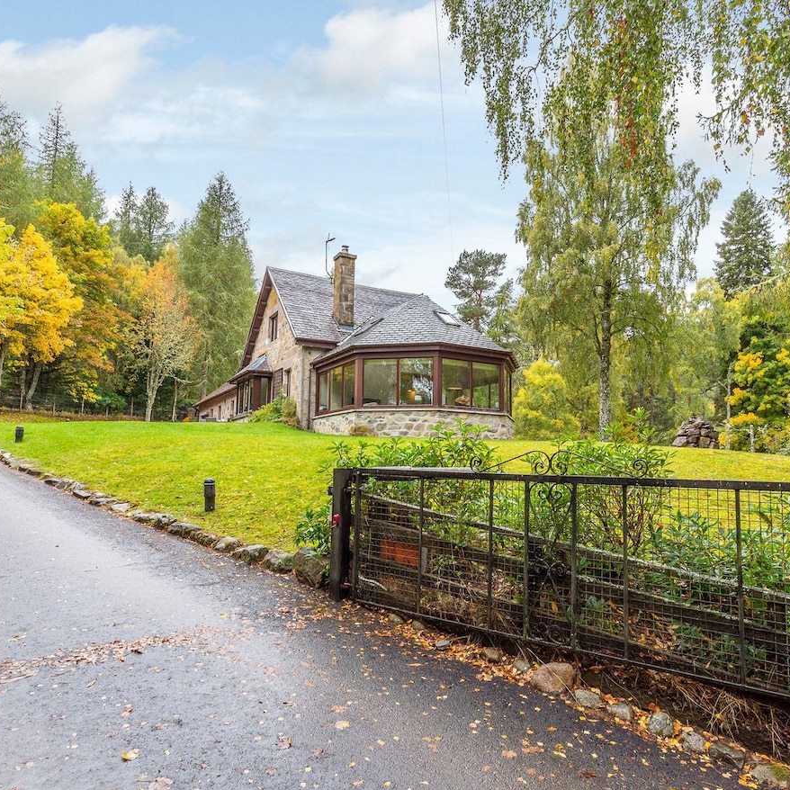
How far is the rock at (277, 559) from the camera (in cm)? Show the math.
Edge pixels: (261, 561), (292, 561)
True size ≈ 32.8 cm
Size in the image = 292 - 261 = 31 px
Focal length ≈ 500 px
Distance from the camera = focal length × true size / size in the image = 500 × 32.8 / 31 = 529.0 cm
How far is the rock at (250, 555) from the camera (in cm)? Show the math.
Edge pixels: (232, 555), (268, 549)
True size ≈ 40.3 cm
Size in the image = √((268 - 232)² + (555 - 549)²) = 36 px
Distance from the camera = focal length × true size / size in the image = 500 × 40.3 / 36 = 559.7 cm
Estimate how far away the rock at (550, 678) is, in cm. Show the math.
Edge pixels: (530, 678), (574, 678)
True size ≈ 27.5 cm
Size in the image = 574 - 530 = 44 px
Distance from the camera = focal length × true size / size in the image = 500 × 27.5 / 44 = 312.5 cm
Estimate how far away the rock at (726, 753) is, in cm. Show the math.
Edge pixels: (708, 747), (745, 761)
True size ≈ 19.3 cm
Size in the image = √((745 - 708)² + (761 - 747)²) = 40 px
Distance from the camera = focal length × true size / size in the image = 500 × 19.3 / 40 = 241.2 cm
